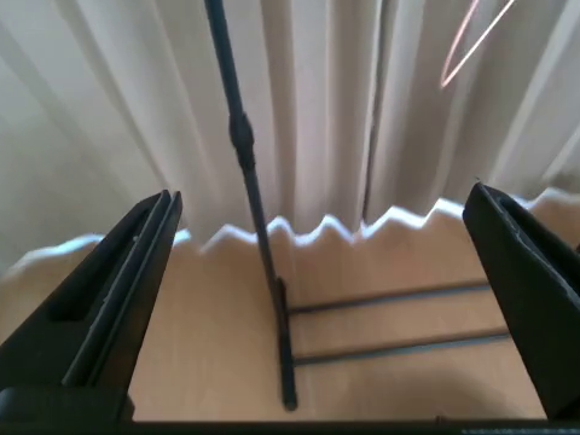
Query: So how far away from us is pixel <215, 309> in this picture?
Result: roughly 131.7 cm
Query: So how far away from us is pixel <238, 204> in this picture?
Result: roughly 132.3 cm
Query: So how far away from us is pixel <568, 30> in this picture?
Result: roughly 95.3 cm
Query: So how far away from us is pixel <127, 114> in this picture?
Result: roughly 99.6 cm
